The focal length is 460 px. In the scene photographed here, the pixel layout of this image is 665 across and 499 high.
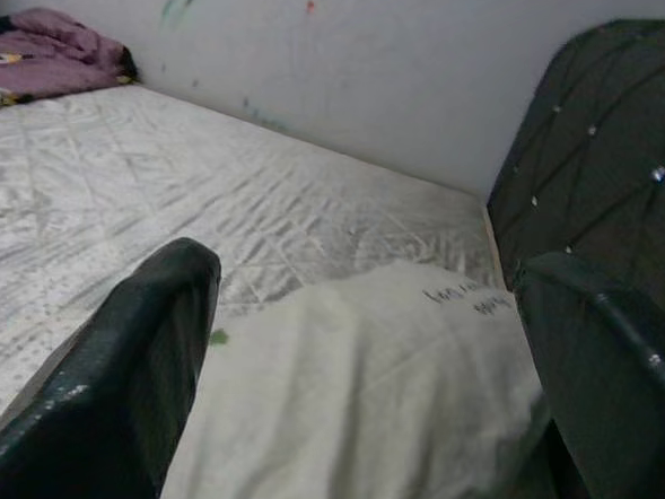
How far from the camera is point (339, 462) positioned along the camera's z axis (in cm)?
33.5

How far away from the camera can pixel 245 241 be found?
2.846ft

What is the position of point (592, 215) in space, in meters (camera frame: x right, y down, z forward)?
(0.393, -0.052, 0.699)

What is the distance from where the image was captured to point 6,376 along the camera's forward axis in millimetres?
504

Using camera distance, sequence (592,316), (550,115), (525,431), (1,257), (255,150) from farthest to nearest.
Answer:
(255,150) → (550,115) → (1,257) → (525,431) → (592,316)

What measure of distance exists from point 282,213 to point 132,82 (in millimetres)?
898

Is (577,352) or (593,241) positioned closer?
(577,352)

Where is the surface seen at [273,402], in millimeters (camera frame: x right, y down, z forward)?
(-47, 123, 372)

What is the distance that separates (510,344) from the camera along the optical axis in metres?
0.520

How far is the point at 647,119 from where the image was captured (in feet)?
2.079

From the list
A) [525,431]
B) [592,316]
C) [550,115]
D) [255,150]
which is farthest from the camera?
[255,150]

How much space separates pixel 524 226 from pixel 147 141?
2.988 ft

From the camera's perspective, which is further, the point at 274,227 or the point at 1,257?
the point at 274,227

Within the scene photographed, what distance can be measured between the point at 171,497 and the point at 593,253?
612mm

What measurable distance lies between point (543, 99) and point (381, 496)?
3.635 feet

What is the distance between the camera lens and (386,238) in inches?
40.49

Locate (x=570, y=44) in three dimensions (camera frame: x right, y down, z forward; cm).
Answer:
(58.7, -50.5, 113.3)

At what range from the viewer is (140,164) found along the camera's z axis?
1030 millimetres

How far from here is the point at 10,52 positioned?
137.4 cm

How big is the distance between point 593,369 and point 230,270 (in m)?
0.734

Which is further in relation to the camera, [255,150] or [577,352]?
[255,150]

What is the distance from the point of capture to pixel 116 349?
0.061m

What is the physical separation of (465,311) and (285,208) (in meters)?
0.577
